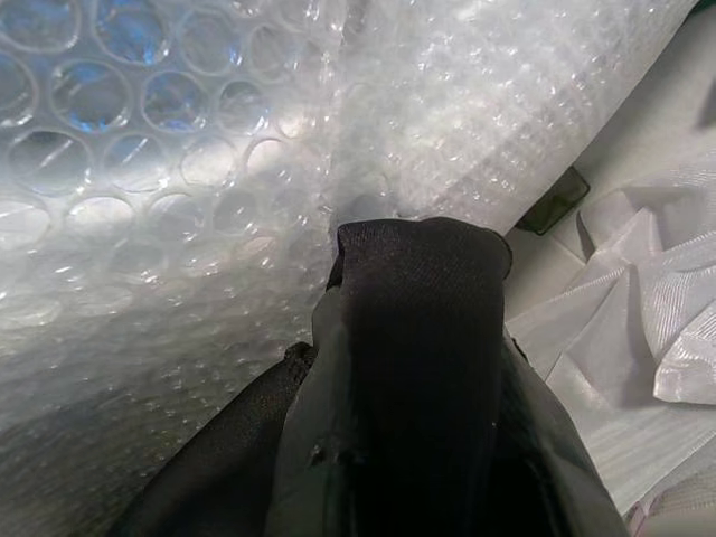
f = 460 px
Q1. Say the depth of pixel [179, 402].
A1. 14.4 cm

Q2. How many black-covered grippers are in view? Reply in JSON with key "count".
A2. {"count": 1}

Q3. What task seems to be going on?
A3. Handling packing material

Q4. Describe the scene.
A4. A gripper covered in black fabric reaches up from the bottom of the view against a large sheet of clear bubble wrap. To the right lies crumpled, whitish translucent material on a pale surface. A small dark green object is partly visible beside the edge of the bubble wrap.

